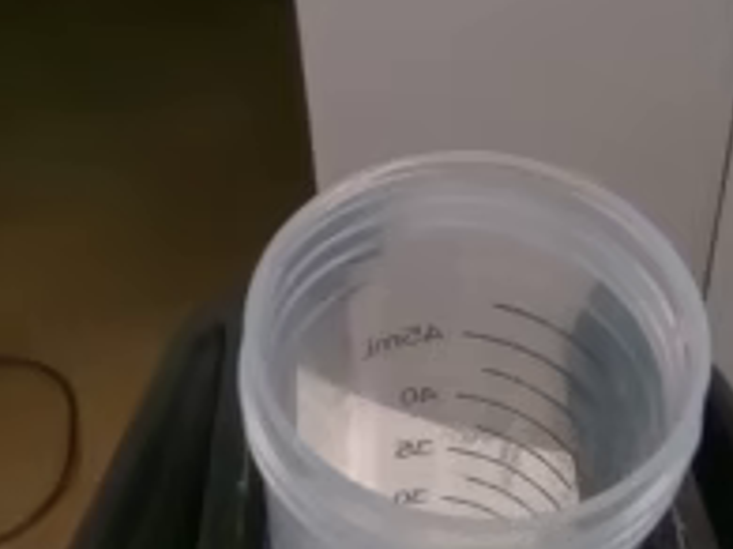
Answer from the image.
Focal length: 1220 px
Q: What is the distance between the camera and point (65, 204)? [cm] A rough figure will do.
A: It's 194 cm away.
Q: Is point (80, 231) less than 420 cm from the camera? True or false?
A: True.
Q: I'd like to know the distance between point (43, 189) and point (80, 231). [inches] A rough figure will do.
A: 6 in or so.
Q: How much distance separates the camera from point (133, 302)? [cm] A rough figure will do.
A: 176 cm.
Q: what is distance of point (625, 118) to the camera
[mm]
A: Its depth is about 1175 mm.
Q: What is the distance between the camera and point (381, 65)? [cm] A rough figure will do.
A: Its depth is about 116 cm.
